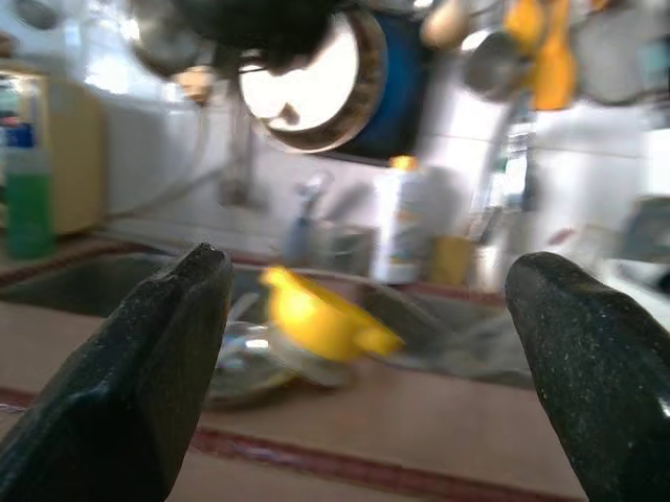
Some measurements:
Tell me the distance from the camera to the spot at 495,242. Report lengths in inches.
28.3
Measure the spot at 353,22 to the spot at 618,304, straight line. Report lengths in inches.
27.6
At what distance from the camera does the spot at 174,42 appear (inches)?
26.9
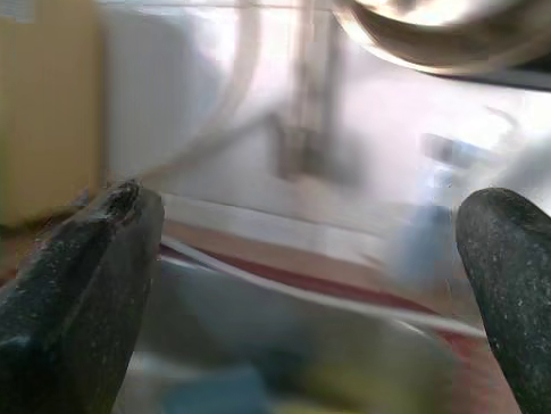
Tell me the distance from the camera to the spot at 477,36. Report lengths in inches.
14.5
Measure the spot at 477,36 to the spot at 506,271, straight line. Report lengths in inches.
13.7
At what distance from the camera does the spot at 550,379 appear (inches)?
2.8
